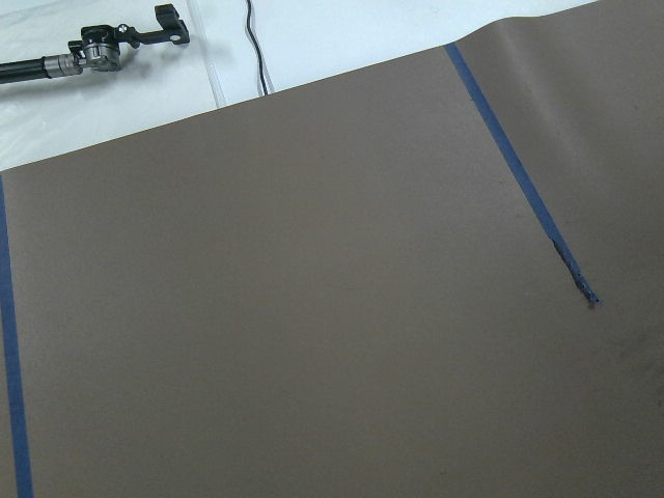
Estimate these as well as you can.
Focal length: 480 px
Query: How far would I have to move to get from the spot at pixel (x=386, y=312) to the spot at pixel (x=499, y=325) in a straight line? Give it in centimeters.
Result: 8.0
Query: Find the depth of the spot at pixel (x=499, y=325). Give it in centimeters.
Result: 34.2
Query: is the spot at pixel (x=603, y=111) nearer to camera compared to the spot at pixel (x=536, y=381)
True or false?
Result: false
Query: How far does the camera sit from the spot at pixel (x=327, y=409)? Give it in centimeters.
Result: 32.5
Query: the spot at pixel (x=249, y=338) vs the spot at pixel (x=193, y=35), which is further away
Result: spot at pixel (x=193, y=35)
Query: camera to the spot at pixel (x=386, y=312) distance pls
Give it in centimeters.
Result: 34.7
Query: Please compute the straight-line distance between the spot at pixel (x=536, y=381) and the spot at pixel (x=249, y=338). Give it in centimeters.
Result: 20.0
Query: How far apart are the spot at pixel (x=327, y=409) and the spot at pixel (x=193, y=35) in real space, point to point? Give it in centimeters.
Result: 46.8
